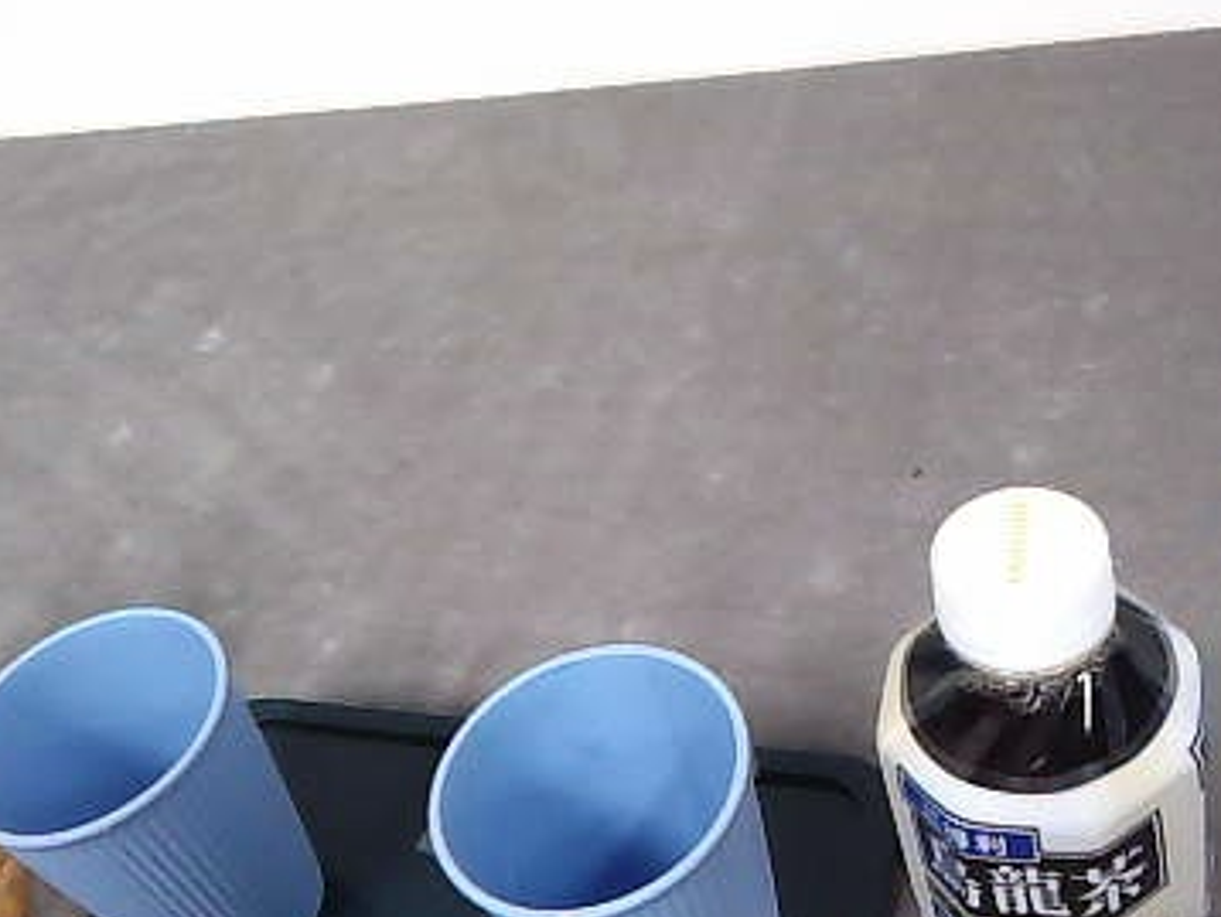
Does dragging the bottle at 1038,731 rightward take it away from the middle of the image? -> Yes
Would a computed width ratio of the white cap at 1021,574 over the blue cup at 114,761 above one be a mistake? -> Yes
Suppose the bottle at 1038,731 were placed in the blue cup at 114,761's spot. Would it appear smaller in the camera image than it does now? -> Yes
In a camera frame with z pointing forward, is the z-offset from the blue cup at 114,761 to the white cap at 1021,574 negative or positive? -> Negative
Excluding the object nearer the left edge of the view, which one remains, the bottle at 1038,731 or the blue cup at 114,761? -> The bottle
Of the blue cup at 114,761 or the white cap at 1021,574, which one would someone be wrong to call the one on the left in this photo? -> The white cap
